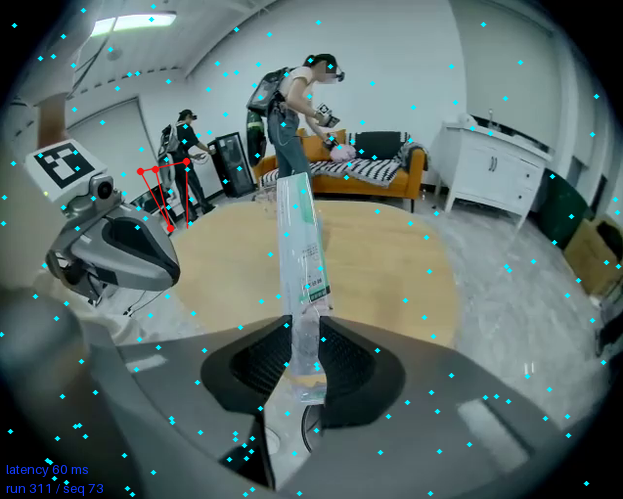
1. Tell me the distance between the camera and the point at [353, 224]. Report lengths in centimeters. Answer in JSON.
{"value_cm": 39.1}
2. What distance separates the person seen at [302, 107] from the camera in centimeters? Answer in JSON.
{"value_cm": 79.0}
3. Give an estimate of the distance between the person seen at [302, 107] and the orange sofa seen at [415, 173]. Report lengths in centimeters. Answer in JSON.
{"value_cm": 94.4}
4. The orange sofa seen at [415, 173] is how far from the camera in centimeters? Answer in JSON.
{"value_cm": 90.6}
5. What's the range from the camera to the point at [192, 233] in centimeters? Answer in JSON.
{"value_cm": 55.3}
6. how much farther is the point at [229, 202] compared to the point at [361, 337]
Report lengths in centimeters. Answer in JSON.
{"value_cm": 218.3}
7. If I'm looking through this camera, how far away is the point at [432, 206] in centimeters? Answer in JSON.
{"value_cm": 119.8}
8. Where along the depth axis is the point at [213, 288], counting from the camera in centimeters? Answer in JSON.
{"value_cm": 30.1}
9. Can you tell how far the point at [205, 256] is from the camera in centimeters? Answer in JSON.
{"value_cm": 40.5}
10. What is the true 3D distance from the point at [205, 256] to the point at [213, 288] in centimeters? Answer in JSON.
{"value_cm": 16.2}
